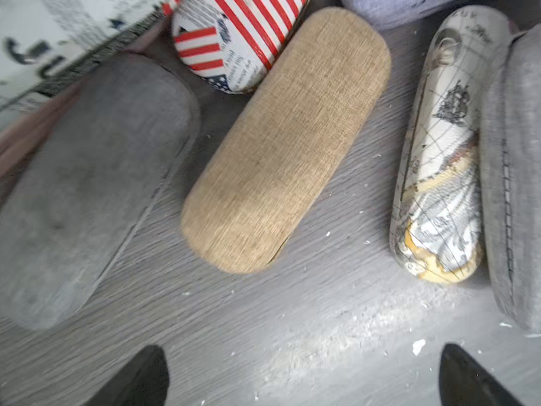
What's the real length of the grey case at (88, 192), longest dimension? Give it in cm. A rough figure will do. 15 cm
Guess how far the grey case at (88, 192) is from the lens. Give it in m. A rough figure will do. 0.16 m
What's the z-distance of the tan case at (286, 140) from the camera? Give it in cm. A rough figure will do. 18 cm
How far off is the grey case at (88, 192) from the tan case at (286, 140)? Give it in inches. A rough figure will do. 4 in
